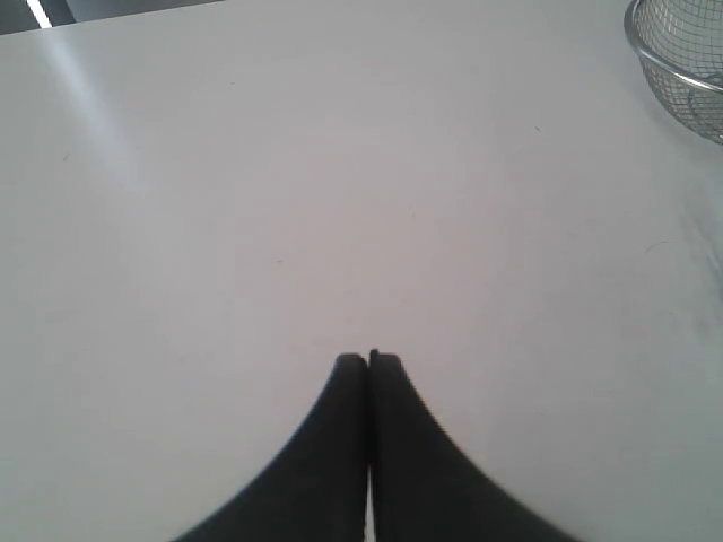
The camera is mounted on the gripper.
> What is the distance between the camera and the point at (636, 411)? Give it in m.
Around 0.240 metres.
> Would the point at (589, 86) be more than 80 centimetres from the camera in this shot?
Nope.
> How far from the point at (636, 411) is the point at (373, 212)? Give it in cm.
Around 18.3 centimetres.
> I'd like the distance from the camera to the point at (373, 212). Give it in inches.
Around 14.0 inches.
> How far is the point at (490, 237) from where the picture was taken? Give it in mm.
Around 326 millimetres.
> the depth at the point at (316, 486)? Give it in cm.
Around 7.1 centimetres.
